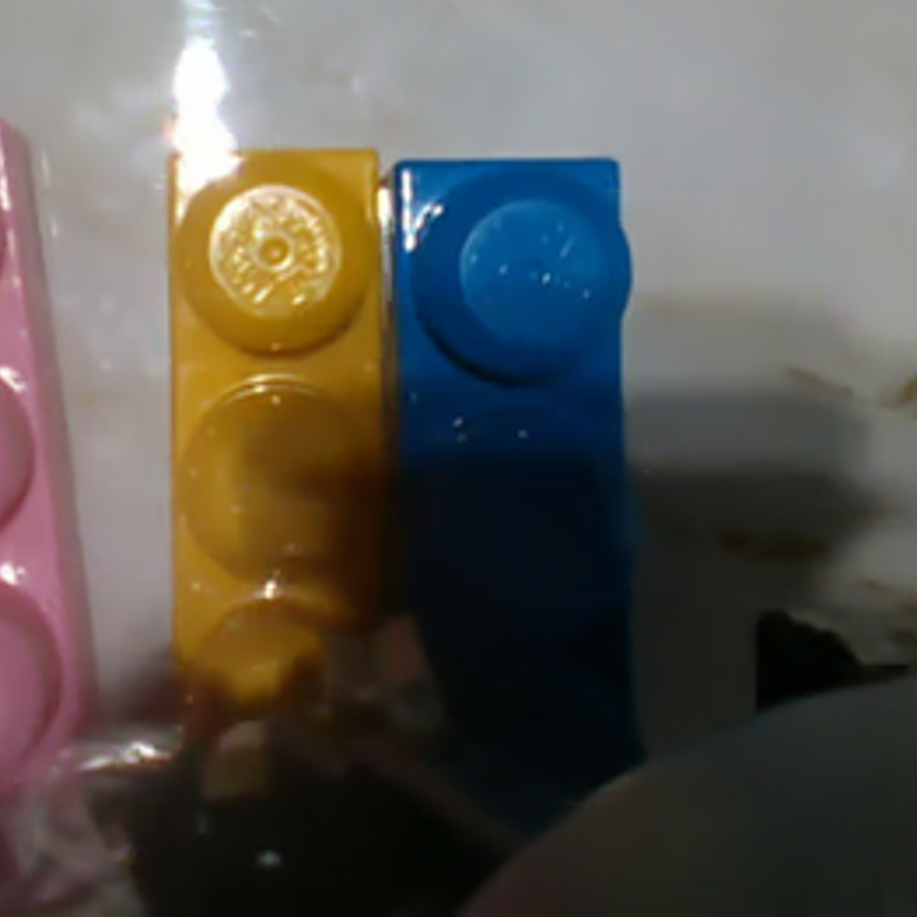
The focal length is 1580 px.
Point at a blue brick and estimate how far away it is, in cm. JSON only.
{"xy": [509, 222], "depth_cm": 20.2}
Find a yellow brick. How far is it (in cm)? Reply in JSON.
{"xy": [274, 215], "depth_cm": 21.5}
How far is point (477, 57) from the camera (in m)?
0.251
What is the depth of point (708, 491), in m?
0.252
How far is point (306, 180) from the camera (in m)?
0.216
